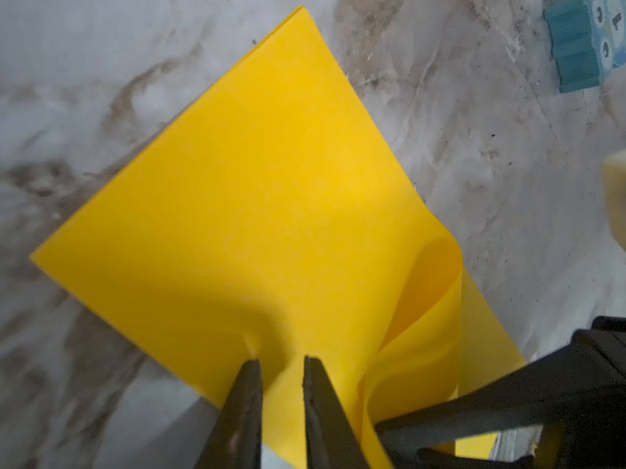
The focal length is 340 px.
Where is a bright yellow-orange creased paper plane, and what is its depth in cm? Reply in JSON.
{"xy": [264, 242], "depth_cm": 9.9}
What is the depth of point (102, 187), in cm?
7.9
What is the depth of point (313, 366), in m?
0.089
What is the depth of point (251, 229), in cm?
9.7
